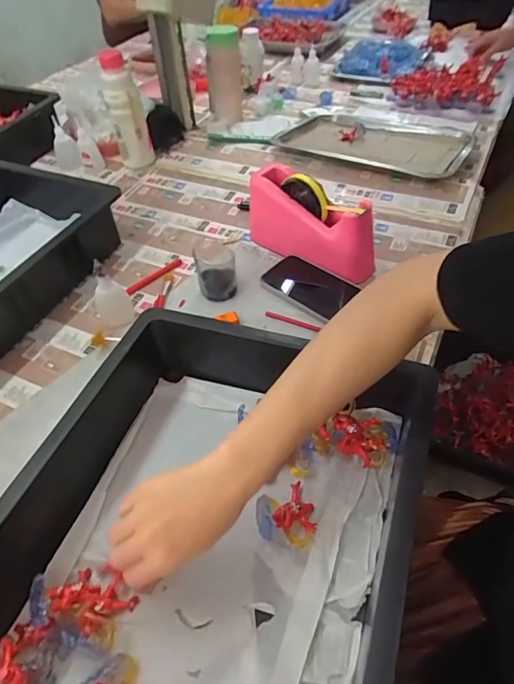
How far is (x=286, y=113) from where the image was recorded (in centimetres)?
109.1

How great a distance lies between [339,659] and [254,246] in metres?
0.536

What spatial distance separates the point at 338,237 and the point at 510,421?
92.8cm

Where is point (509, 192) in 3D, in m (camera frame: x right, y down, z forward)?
(0.625, -0.371, 1.125)

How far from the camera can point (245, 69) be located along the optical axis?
115.5 cm

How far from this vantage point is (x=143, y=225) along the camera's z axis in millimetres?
780

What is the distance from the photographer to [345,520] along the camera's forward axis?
412 millimetres

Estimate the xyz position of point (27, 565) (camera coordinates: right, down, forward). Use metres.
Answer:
(-0.222, 0.216, 0.440)

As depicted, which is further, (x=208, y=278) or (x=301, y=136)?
(x=301, y=136)

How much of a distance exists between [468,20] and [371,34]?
0.996 ft

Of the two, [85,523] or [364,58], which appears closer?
[85,523]

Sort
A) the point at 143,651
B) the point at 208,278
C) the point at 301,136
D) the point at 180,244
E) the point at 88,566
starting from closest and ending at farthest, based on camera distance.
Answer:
the point at 143,651, the point at 88,566, the point at 208,278, the point at 180,244, the point at 301,136

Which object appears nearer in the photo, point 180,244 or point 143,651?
point 143,651

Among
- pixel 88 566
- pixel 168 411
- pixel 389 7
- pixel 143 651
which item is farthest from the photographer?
pixel 389 7

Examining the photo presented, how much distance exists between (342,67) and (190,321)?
3.420ft

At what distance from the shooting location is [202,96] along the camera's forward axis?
3.864 ft

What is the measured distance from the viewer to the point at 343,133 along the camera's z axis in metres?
0.948

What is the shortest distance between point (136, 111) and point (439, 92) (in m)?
0.664

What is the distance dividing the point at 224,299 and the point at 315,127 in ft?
1.823

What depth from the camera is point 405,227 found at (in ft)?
2.335

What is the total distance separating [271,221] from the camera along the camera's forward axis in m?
0.660

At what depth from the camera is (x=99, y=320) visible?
0.630 meters

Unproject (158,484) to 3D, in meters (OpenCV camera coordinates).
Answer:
(-0.075, 0.109, 0.347)
